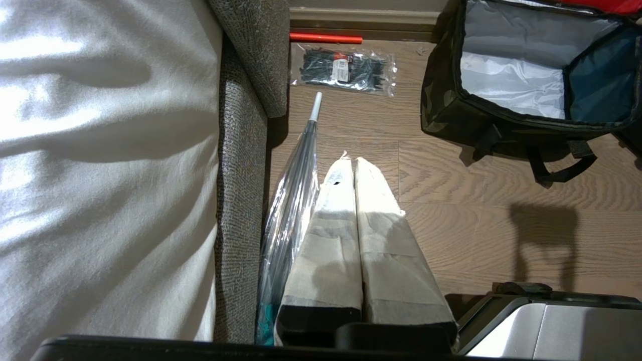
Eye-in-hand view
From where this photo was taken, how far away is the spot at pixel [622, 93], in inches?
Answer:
The depth is 21.6in.
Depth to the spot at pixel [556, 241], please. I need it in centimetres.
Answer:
The spot at pixel [556, 241] sits about 63.9cm away.
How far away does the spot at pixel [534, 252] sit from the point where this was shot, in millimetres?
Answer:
It's 636mm away.
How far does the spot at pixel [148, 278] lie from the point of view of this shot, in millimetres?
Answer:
I'd estimate 213mm.
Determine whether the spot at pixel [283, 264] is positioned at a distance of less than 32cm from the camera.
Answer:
No.
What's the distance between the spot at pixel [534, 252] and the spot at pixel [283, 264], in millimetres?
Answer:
I'd say 491mm.
